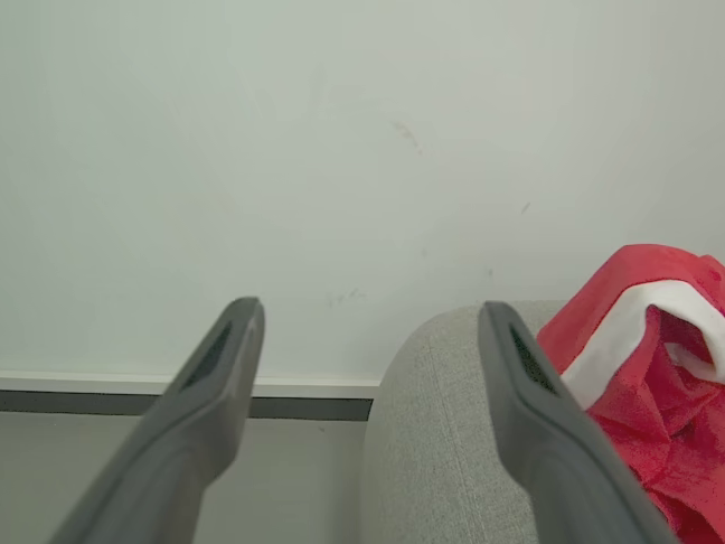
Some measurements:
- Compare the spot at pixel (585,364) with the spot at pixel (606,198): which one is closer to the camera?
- The spot at pixel (585,364)
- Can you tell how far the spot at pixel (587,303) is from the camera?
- 29.8cm
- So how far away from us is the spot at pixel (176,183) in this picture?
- 65.2cm
